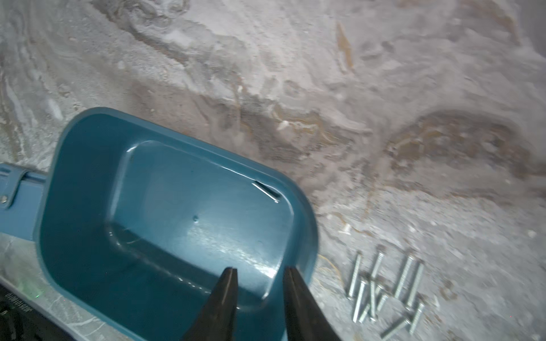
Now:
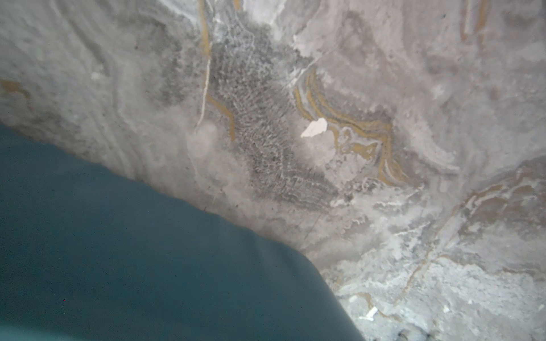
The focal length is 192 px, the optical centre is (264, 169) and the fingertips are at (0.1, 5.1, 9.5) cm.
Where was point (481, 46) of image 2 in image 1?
[355, 72]
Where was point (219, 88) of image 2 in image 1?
[243, 119]
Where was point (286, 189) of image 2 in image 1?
[275, 153]
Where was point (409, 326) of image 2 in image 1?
[383, 242]
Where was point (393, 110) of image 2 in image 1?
[318, 109]
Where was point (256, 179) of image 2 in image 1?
[261, 151]
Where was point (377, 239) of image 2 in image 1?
[333, 176]
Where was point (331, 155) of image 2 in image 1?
[293, 135]
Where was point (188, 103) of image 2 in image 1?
[233, 126]
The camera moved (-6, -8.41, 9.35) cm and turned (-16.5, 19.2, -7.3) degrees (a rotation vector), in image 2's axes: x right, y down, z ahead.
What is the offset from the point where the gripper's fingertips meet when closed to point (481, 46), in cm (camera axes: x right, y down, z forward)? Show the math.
In image 1: (355, 72)
Lens distortion: small
With the camera's turn undone = (355, 72) rotated by (16.5, -19.2, 7.3) degrees = (310, 16)
Shift in x = 310 - 481 = -171 px
Pixels from centre = 310 - 264 = 46 px
Depth = (focal length * move right - pixels from centre * move ahead) / shift = (192 * (-6) - 46 * 9.35) / (-171) = (-1152 - 430.1) / (-171) = -1582.1 / (-171) = 9.3 cm
Right of the camera ~ 10.6 cm
Down from the camera ~ -5.5 cm
Offset = (right, down, depth) - fingertips = (10.6, -5.5, 9.3) - (0.1, 5.1, 9.5) = (10.5, -10.6, -0.2) cm
If I closed now, would that point be between the fingertips? no
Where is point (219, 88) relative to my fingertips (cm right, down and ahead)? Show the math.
In image 1: (243, 119)
Lens distortion: small, but non-square pixels can throw off triangulation
Estimated depth ~ 7.8 cm
Right of the camera ~ -1.8 cm
Down from the camera ~ -3.1 cm
Offset = (right, down, depth) - fingertips = (-1.8, -3.1, 7.8) - (0.1, 5.1, 9.5) = (-1.9, -8.2, -1.7) cm
If I closed now, would that point be between the fingertips? no
